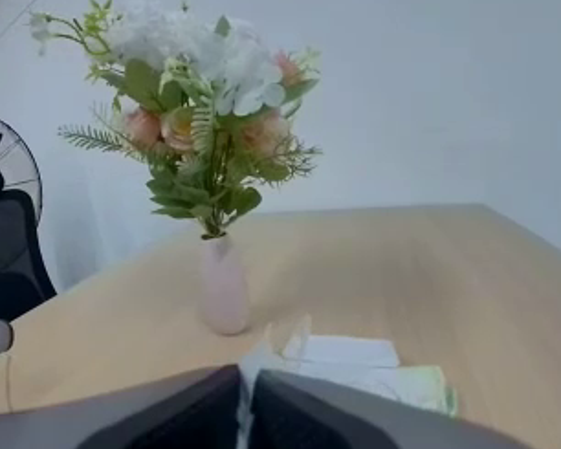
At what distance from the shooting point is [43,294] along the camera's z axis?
0.757 m

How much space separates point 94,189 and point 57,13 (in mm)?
967

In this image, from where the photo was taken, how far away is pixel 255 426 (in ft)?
0.302

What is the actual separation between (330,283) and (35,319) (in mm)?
511

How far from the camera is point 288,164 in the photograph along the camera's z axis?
9.21 inches

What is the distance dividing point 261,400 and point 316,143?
2.861ft

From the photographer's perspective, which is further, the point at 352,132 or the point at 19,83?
the point at 19,83

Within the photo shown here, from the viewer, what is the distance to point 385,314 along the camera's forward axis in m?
0.328

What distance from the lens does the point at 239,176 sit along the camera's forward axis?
0.774 ft

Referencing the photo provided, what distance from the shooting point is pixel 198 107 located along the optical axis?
162mm

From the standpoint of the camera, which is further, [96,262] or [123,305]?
[96,262]

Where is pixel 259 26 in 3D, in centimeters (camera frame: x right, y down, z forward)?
(-5.9, -66.1, 81.8)

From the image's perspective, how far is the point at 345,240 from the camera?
59.8 centimetres

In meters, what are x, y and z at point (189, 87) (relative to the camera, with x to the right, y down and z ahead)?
(-0.054, -0.085, 0.155)

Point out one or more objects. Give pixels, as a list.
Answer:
- pack [384, 376]

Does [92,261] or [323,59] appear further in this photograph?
[92,261]

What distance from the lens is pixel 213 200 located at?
0.827 ft

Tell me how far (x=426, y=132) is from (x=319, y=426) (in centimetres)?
91.4
